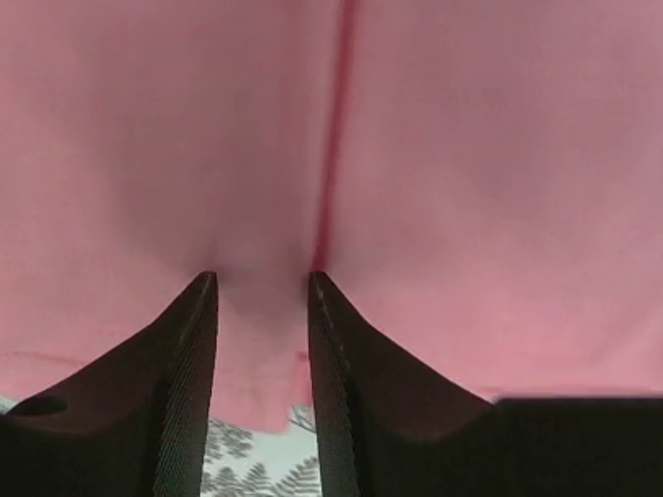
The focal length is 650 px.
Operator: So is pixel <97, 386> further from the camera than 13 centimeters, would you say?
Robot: no
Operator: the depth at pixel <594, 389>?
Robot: Seen from the camera, pixel <594, 389> lies at a depth of 20.1 centimeters.
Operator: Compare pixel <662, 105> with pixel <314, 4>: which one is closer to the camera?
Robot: Comparing pixel <662, 105> with pixel <314, 4>, the nearer to the camera is pixel <314, 4>.
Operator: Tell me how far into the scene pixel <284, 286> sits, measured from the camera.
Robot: The distance between the lens and pixel <284, 286> is 16.1 centimeters.
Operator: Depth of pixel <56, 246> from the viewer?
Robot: In camera coordinates, pixel <56, 246> has a depth of 14.7 centimeters.
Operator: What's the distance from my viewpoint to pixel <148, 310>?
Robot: Measured from the camera, pixel <148, 310> is 16.4 centimeters away.
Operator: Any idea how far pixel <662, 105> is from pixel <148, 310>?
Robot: Pixel <662, 105> and pixel <148, 310> are 12.6 centimeters apart.
